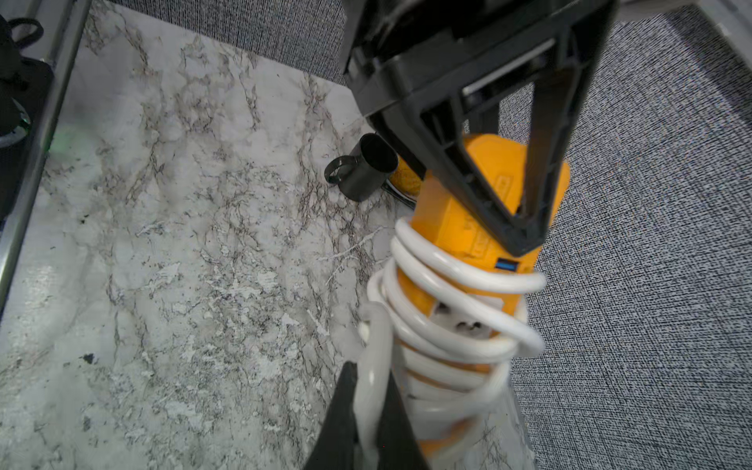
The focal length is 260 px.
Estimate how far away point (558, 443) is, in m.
0.508
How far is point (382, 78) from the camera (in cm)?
8.5
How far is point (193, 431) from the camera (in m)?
0.280
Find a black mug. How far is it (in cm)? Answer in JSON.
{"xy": [358, 172], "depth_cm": 45.4}
